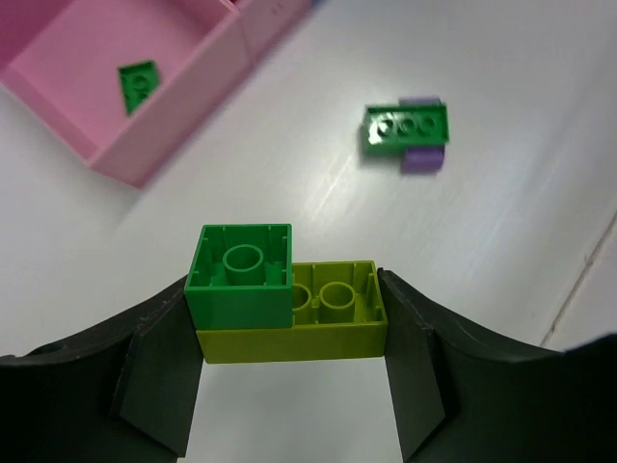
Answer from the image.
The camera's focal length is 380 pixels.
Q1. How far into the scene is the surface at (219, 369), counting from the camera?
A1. 30.7 centimeters

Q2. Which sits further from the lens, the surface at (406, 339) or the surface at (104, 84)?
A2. the surface at (104, 84)

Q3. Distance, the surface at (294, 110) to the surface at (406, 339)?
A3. 26.3 centimeters

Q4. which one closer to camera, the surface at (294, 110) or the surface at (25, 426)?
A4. the surface at (25, 426)

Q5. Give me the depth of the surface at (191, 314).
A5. 12.0 centimeters

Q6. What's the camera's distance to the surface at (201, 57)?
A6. 26.0 centimeters

